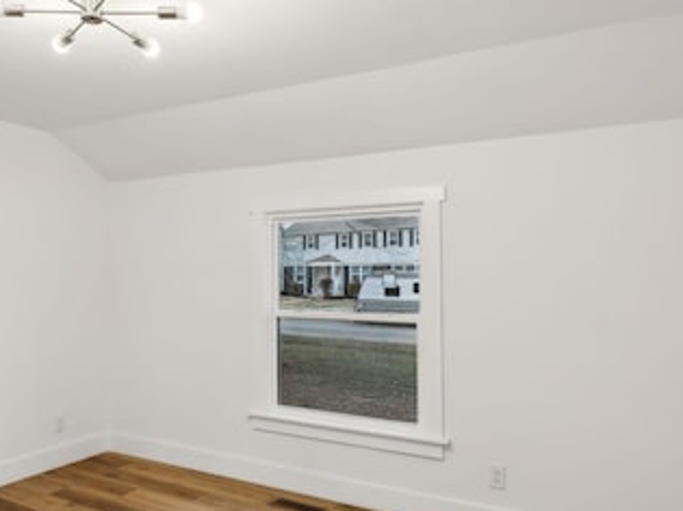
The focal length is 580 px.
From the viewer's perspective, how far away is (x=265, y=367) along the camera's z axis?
4.04 metres

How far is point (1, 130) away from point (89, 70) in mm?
1325

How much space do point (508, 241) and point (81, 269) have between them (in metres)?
3.10

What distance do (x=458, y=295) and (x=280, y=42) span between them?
5.57 ft

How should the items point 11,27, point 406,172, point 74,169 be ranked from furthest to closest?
1. point 74,169
2. point 406,172
3. point 11,27

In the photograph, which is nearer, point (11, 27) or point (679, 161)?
point (11, 27)

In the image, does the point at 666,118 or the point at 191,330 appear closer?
the point at 666,118

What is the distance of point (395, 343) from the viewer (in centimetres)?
384

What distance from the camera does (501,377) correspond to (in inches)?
131

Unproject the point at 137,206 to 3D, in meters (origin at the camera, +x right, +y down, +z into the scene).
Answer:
(-1.63, -0.37, 4.50)

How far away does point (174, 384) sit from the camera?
14.1ft

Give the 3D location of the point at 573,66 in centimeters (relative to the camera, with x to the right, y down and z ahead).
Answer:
(102, -84, 290)

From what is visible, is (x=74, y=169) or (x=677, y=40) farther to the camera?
(x=74, y=169)

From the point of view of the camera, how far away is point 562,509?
124 inches

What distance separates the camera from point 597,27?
2.69 metres

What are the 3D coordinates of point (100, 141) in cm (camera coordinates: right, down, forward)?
(-176, -81, 412)

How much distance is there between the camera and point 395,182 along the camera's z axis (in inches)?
144

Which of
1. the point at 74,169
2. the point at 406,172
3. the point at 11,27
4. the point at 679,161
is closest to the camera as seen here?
the point at 11,27

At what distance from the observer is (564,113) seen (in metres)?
3.17

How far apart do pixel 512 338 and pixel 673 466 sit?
94cm

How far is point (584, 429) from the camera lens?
3.15 m

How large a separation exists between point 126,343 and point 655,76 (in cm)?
381

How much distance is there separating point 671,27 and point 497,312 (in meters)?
1.51
